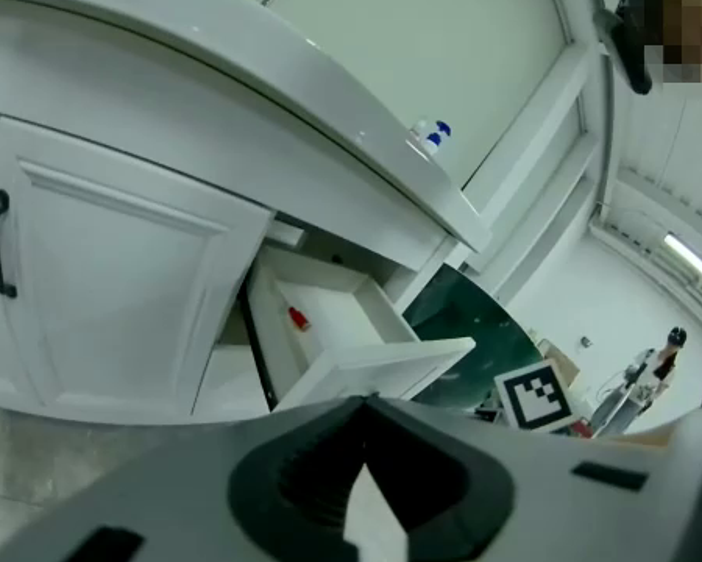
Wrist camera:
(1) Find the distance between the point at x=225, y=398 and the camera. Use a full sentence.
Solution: Seen from the camera, the point at x=225, y=398 lies at a depth of 38.6 cm.
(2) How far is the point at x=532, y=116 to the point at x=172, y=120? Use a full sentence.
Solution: From the point at x=532, y=116 to the point at x=172, y=120 it is 174.4 cm.
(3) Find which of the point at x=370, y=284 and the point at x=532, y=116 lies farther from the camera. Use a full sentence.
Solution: Of the pair the point at x=370, y=284 and the point at x=532, y=116, the one farther out is the point at x=532, y=116.
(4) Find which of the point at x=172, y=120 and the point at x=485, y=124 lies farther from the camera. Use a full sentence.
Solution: Of the pair the point at x=172, y=120 and the point at x=485, y=124, the one farther out is the point at x=485, y=124.
